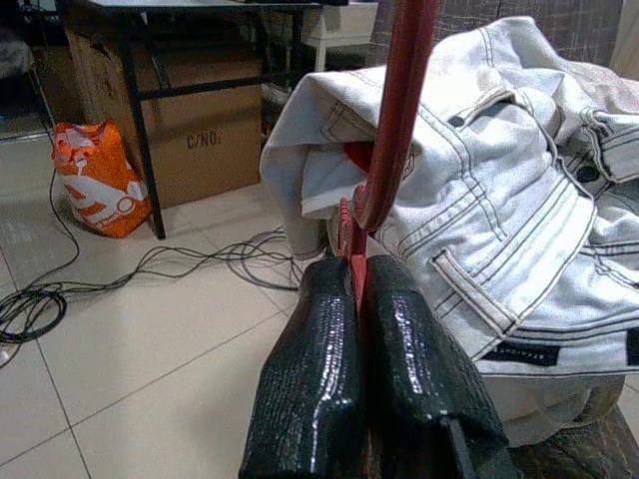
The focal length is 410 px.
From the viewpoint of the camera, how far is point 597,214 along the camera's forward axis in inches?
10.65

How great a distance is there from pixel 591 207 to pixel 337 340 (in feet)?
0.887

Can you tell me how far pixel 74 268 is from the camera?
1.129m

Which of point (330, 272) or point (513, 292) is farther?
point (513, 292)

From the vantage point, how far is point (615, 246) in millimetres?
258

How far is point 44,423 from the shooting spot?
803 millimetres

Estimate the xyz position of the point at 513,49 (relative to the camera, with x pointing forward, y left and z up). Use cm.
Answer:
(39.1, -18.3, 18.4)

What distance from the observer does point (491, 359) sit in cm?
22.6

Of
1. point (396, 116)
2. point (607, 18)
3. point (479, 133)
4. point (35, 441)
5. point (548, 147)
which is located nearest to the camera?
point (396, 116)

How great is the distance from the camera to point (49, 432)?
0.792 metres

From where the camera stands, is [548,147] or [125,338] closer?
[548,147]

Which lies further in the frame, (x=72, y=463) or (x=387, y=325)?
(x=72, y=463)

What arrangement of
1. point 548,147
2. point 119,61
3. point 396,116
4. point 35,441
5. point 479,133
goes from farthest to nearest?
point 119,61 > point 35,441 > point 548,147 > point 479,133 > point 396,116

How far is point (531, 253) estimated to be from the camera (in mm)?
225

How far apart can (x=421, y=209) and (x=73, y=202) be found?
1.218m

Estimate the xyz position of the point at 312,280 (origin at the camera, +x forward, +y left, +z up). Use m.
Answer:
(0.081, 0.002, -0.008)

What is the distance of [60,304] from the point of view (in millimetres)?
1027

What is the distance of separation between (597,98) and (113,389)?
0.972 meters

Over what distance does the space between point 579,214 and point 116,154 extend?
3.960 feet

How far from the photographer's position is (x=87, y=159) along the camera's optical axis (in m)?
1.087

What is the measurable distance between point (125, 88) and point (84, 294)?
1.824 ft

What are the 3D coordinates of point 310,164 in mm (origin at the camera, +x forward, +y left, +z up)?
(284, 10, 53)

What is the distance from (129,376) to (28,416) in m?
0.188
